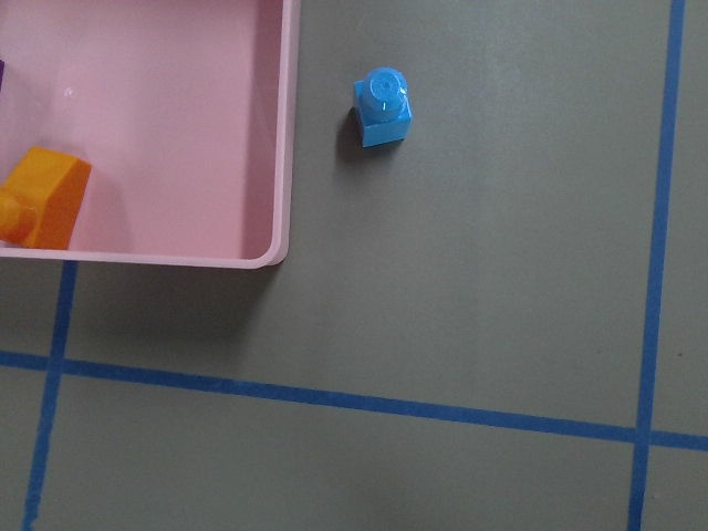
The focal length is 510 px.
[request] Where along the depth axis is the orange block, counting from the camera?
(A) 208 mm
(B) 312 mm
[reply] (B) 312 mm
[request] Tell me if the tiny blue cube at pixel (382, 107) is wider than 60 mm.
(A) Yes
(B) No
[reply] (B) No
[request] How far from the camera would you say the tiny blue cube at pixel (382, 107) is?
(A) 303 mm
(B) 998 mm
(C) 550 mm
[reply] (A) 303 mm
